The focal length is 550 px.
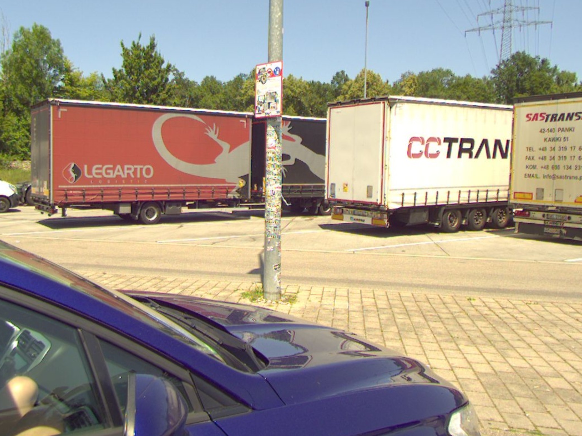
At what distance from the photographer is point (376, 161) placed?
16.4 m

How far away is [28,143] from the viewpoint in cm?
1795

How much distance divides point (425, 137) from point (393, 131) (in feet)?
4.92

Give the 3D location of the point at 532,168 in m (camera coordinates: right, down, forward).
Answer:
(6.82, -1.41, 17.05)

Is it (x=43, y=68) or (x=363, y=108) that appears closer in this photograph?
(x=363, y=108)

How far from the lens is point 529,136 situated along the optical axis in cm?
1707

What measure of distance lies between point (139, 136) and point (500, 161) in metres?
12.4

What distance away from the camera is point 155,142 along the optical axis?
730 inches

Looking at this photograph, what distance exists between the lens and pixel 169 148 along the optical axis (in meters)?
18.8

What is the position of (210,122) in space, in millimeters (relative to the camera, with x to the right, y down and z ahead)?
(-3008, -3398, 19893)

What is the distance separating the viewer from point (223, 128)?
2027 centimetres

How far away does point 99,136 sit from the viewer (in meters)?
17.2

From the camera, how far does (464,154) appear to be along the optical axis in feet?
61.5

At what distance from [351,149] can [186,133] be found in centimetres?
595

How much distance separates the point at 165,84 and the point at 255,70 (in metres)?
38.4

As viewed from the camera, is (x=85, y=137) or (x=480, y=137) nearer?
(x=85, y=137)

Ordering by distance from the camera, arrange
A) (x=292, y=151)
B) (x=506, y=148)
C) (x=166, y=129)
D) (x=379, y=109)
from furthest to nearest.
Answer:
(x=292, y=151) → (x=166, y=129) → (x=506, y=148) → (x=379, y=109)

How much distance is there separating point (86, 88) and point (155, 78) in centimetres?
557

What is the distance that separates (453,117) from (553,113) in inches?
111

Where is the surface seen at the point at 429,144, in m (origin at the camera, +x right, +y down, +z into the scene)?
(4.14, -2.19, 17.64)

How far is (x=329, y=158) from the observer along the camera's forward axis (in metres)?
18.0

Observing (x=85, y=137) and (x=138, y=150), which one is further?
(x=138, y=150)

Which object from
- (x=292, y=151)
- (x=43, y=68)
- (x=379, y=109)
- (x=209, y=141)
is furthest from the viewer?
(x=43, y=68)
